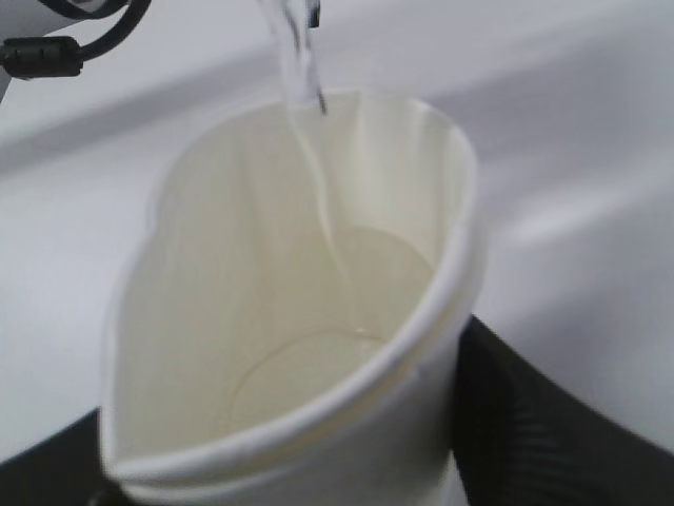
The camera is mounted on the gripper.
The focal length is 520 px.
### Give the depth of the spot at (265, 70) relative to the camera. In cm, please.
43.1 cm

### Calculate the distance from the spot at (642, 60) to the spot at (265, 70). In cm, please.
27.2 cm

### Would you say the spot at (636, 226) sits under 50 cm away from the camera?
yes

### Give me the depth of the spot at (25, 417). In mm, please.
234 mm

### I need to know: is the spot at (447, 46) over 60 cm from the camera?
no

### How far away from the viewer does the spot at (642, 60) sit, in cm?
31.5 cm

